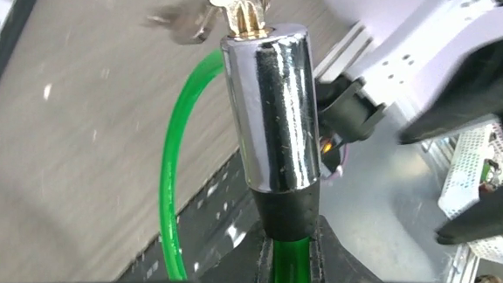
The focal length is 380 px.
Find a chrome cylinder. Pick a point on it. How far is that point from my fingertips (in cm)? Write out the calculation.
Where the fingertips would meet: at (287, 219), depth ≈ 14.9 cm
Chrome cylinder: at (269, 58), depth ≈ 8.6 cm
Ahead = object depth − fingertip depth = 8.6 − 14.9 = -6.3 cm
Right of the fingertips ≈ -0.3 cm
Down from the fingertips ≈ -4.4 cm
Total distance = √(ahead² + right² + down²) = √((-6.3)² + (-0.3)² + (-4.4)²) = 7.7 cm
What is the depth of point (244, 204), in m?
0.521
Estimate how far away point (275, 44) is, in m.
0.085
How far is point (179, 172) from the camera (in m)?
0.473
